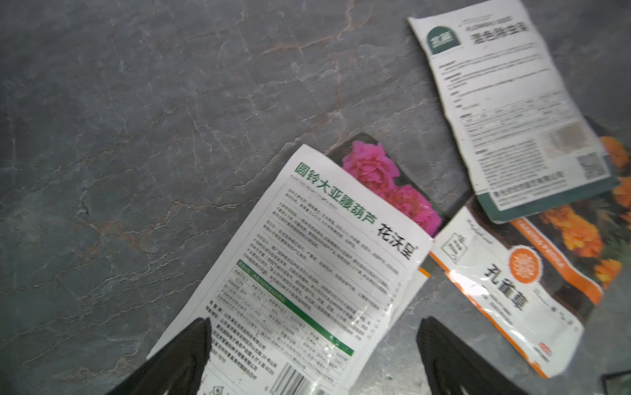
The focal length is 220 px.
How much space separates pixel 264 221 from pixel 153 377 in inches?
3.85

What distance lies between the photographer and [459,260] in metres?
0.15

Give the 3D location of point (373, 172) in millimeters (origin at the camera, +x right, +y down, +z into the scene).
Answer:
(44, -18, 163)

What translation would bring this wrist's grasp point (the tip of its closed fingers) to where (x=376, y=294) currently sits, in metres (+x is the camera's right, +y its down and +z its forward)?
(0.043, 0.010, 0.054)

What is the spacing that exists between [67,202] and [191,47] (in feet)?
0.46

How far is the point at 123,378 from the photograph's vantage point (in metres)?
0.14

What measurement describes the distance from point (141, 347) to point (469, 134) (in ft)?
0.89

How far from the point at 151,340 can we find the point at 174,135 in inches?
5.16

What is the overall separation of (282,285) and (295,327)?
0.085ft

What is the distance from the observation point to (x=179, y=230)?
6.05 inches

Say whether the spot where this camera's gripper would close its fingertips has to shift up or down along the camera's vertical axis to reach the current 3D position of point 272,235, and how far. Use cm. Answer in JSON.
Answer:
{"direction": "up", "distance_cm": 2.7}

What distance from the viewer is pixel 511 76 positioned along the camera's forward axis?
7.28 inches

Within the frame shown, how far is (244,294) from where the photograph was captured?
0.476 feet

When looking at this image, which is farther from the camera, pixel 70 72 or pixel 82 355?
pixel 70 72

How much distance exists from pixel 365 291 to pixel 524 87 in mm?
205

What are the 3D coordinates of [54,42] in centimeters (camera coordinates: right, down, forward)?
(-20.6, -11.8, 17.6)

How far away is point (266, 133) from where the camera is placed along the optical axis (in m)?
0.17

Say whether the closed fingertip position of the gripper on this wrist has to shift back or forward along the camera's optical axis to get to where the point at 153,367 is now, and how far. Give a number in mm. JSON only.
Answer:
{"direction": "back", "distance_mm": 30}

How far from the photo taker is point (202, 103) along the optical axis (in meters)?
0.17

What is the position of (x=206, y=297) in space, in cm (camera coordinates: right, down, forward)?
(-7.0, 5.9, 14.4)

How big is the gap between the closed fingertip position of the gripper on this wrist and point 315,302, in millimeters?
54

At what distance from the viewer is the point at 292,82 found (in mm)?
177

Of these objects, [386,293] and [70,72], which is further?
[70,72]

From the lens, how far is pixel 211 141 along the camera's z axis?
0.546 feet

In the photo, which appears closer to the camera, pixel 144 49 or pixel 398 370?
pixel 398 370
